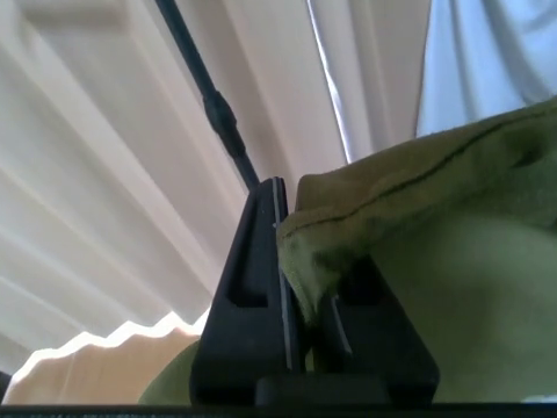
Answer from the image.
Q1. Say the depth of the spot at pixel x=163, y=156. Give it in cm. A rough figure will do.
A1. Roughly 80 cm.

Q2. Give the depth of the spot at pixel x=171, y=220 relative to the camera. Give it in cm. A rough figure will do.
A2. Roughly 96 cm.

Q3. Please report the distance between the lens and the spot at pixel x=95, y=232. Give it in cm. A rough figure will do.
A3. Roughly 94 cm.

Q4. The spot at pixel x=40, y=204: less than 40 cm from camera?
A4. No.

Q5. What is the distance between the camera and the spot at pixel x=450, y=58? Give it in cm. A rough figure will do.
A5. Roughly 63 cm.

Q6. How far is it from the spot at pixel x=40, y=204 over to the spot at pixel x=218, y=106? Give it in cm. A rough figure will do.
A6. Roughly 60 cm.

